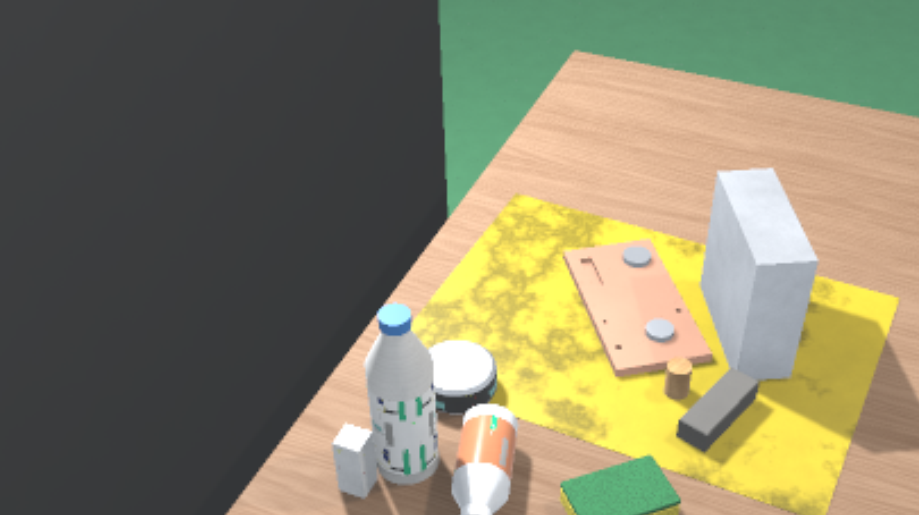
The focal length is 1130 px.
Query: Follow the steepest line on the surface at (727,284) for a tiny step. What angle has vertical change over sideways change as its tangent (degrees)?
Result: 90
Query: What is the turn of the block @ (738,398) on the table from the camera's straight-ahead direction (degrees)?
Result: 43
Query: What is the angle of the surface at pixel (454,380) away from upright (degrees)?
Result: 88
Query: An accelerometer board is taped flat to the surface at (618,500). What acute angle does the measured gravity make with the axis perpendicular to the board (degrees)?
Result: 0
